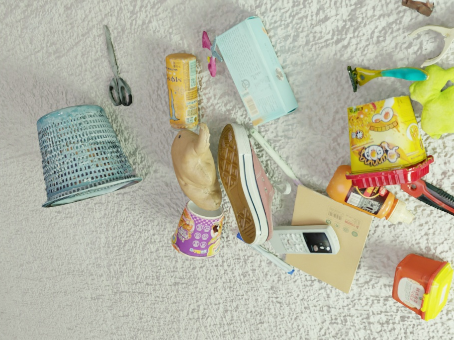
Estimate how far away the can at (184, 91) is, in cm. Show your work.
Edges: (181, 53), (184, 129)
Physical size across the line of sight: about 15.0 cm
Apparent size = sqrt((184 - 181)^2 + (129 - 53)^2) = 76 px
Focal length: about 460 px
Distance from the camera = focal length * physical size / apparent size = 460 * 15.0 / 76 = 90.8 cm
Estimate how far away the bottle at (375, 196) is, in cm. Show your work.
Edges: (332, 176), (410, 222)
Physical size across the line of sight: about 15.3 cm
Apparent size = sqrt((410 - 332)^2 + (222 - 176)^2) = 91 px
Distance from the camera = focal length * physical size / apparent size = 460 * 15.3 / 91 = 77.3 cm
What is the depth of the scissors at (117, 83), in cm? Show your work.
Edges: (106, 25), (119, 105)
Physical size across the line of sight: about 17.8 cm
Apparent size = sqrt((119 - 106)^2 + (105 - 25)^2) = 81 px
Distance from the camera = focal length * physical size / apparent size = 460 * 17.8 / 81 = 101.1 cm
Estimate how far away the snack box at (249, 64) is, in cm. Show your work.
Edges: (232, 27), (277, 118)
Physical size across the line of sight: about 17.8 cm
Apparent size = sqrt((277 - 232)^2 + (118 - 27)^2) = 102 px
Distance from the camera = focal length * physical size / apparent size = 460 * 17.8 / 102 = 80.3 cm
